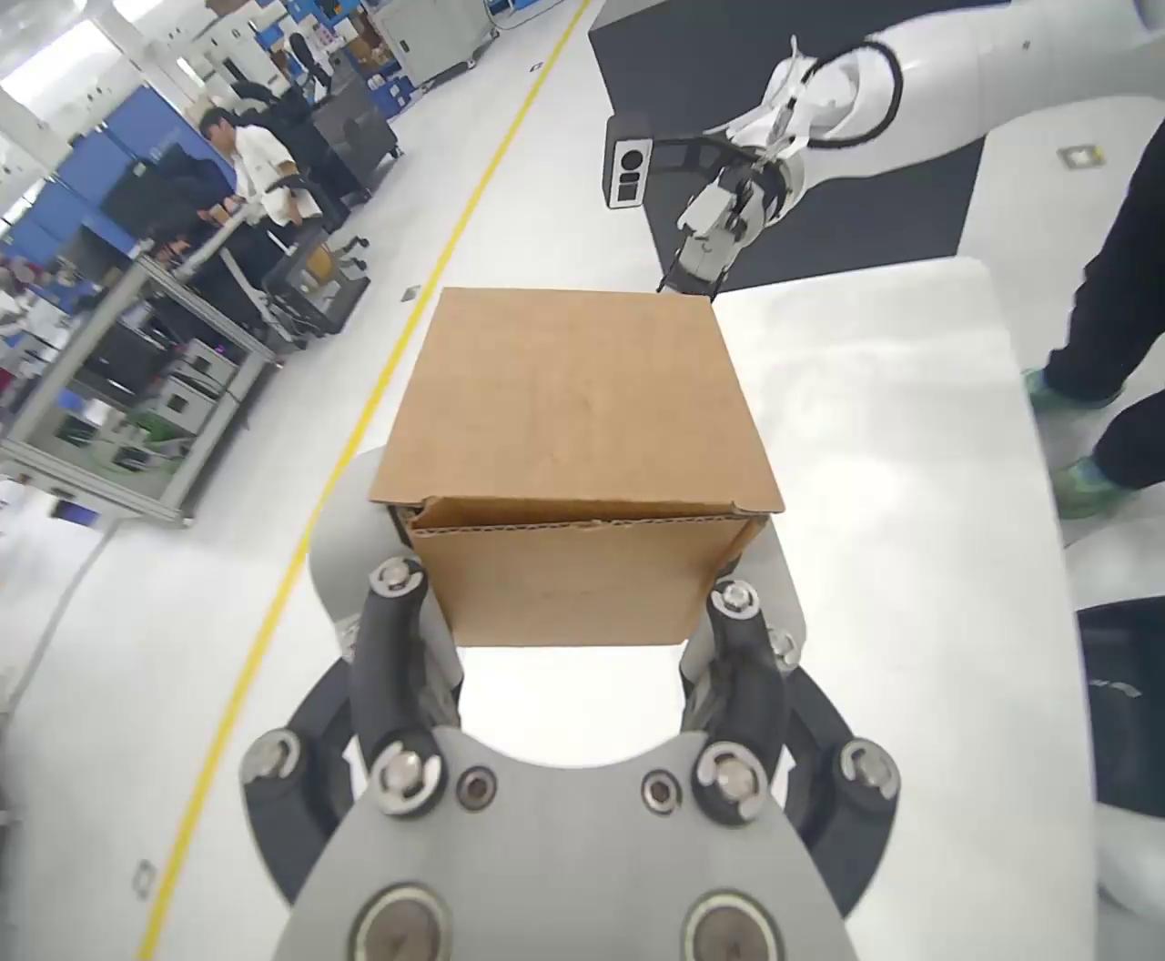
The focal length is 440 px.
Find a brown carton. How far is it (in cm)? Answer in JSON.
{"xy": [576, 465], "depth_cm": 9.1}
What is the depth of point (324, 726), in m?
0.078
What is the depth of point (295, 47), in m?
3.314
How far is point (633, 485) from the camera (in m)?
0.089
